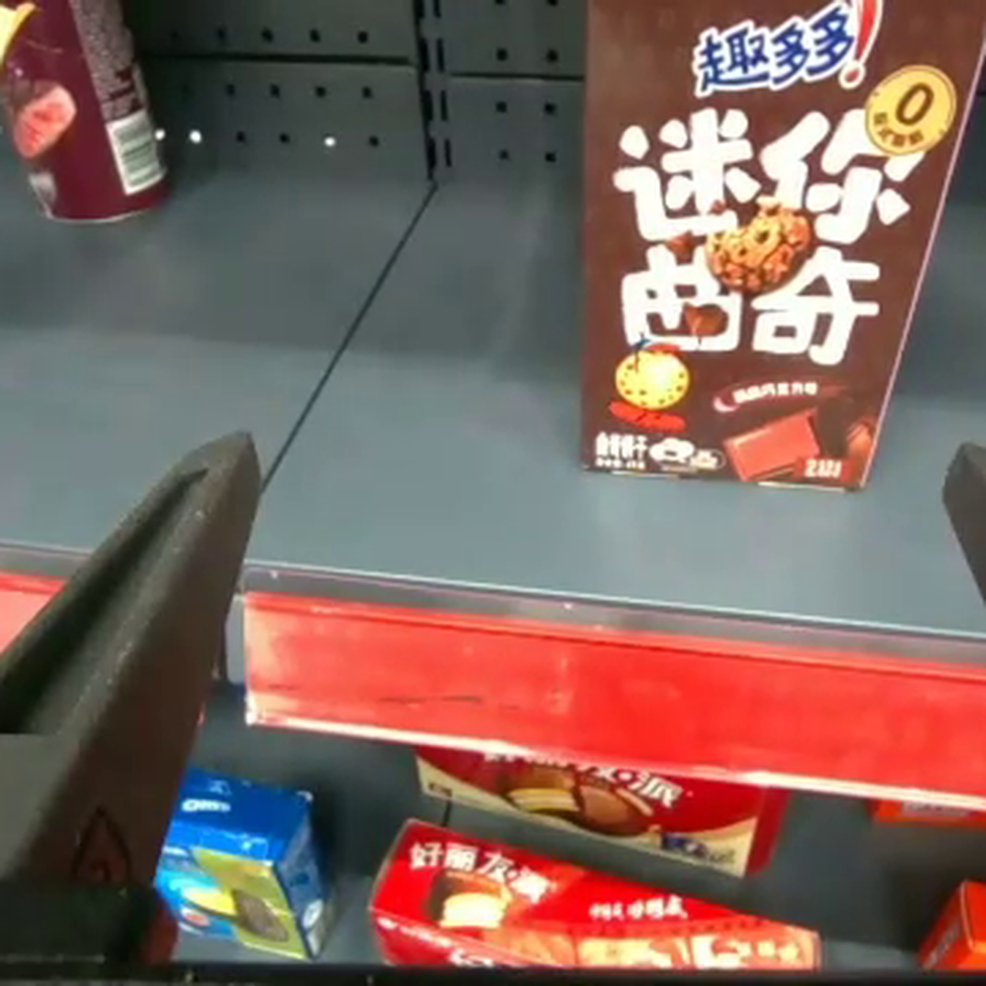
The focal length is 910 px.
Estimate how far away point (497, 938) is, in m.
0.46
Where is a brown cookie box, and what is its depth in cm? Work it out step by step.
Location: (773, 234)
Opposite edges: (587, 233), (930, 244)
Size in the image = sqrt((930 - 587)^2 + (244 - 233)^2) = 343 px
Actual size ≈ 8.3 cm
Distance = focal length * actual size / size in the image = 910 * 8.3 / 343 = 22.0 cm
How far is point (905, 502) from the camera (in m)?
0.27
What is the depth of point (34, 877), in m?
0.07
